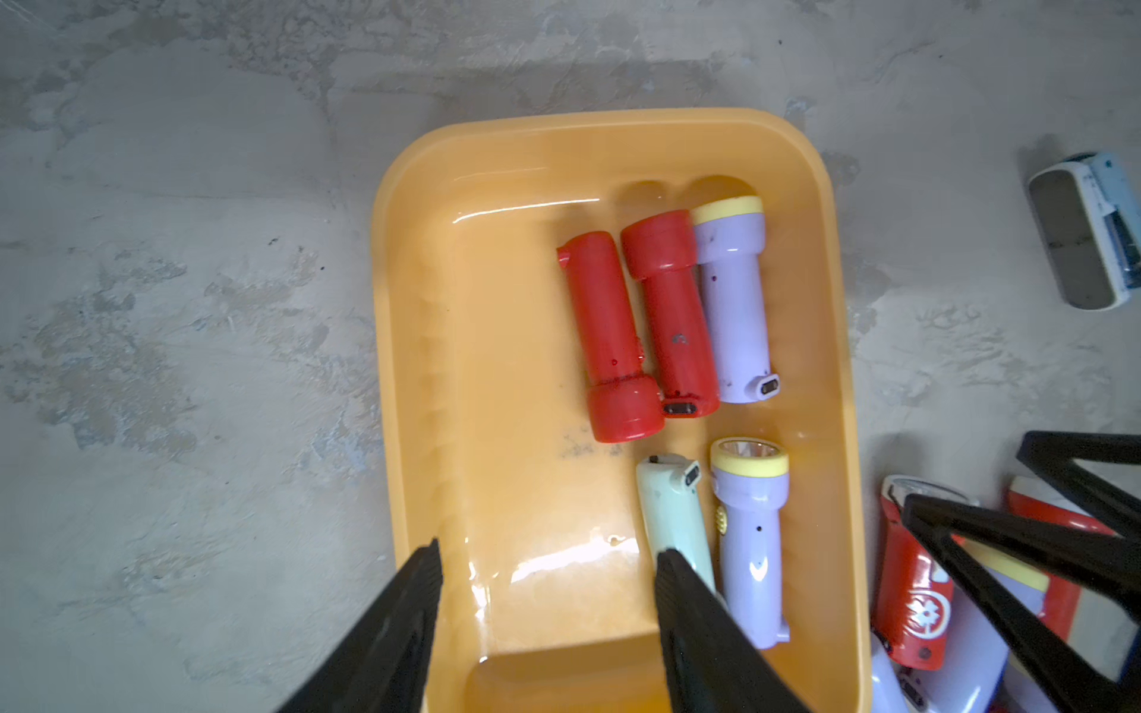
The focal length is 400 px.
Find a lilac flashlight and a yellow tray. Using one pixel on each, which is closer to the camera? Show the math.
Lilac flashlight: at (727, 221), depth ≈ 24.0 cm
Yellow tray: at (505, 481), depth ≈ 26.9 cm
Depths: 24.0 < 26.9
Closer to the camera: lilac flashlight
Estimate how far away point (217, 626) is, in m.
0.258
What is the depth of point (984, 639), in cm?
27.8
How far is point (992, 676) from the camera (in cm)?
27.5
